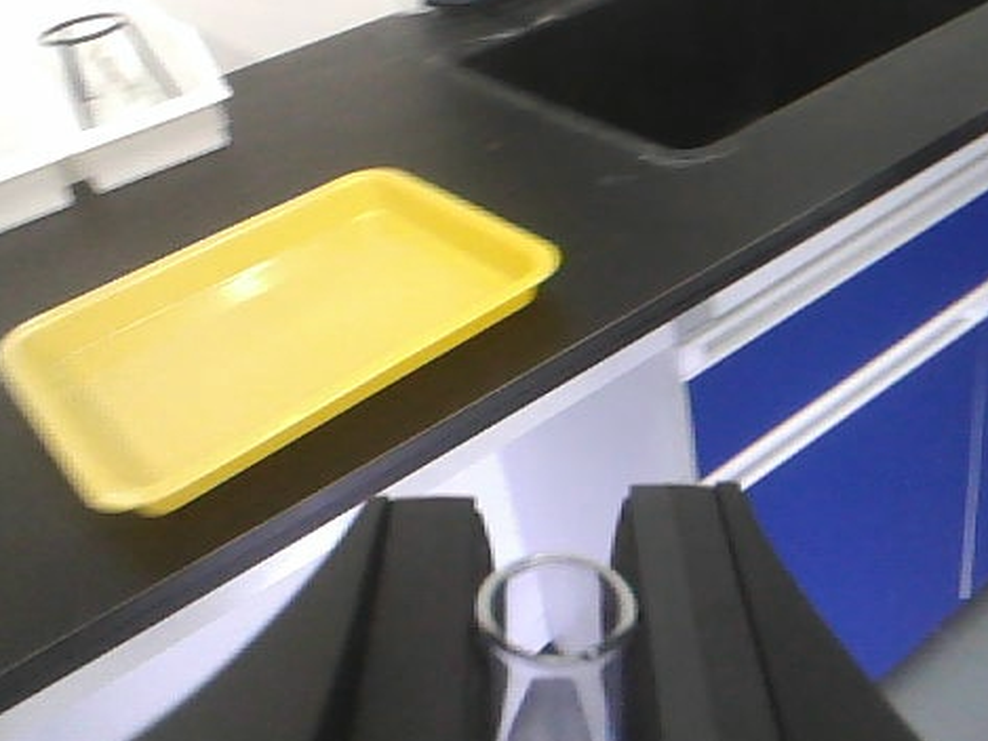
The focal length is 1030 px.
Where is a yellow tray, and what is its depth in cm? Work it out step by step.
Position in the image: (188, 367)
Endpoints: (46, 444), (485, 210)
Apparent size = sqrt((485 - 46)^2 + (444 - 210)^2) = 497 px
True size: about 33.7 cm
Distance from the camera = focal length * true size / apparent size = 1030 * 33.7 / 497 = 69.8 cm
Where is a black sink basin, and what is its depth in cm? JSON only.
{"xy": [719, 45], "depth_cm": 139.7}
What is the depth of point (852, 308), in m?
0.900
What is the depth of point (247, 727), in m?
0.078
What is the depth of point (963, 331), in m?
1.034
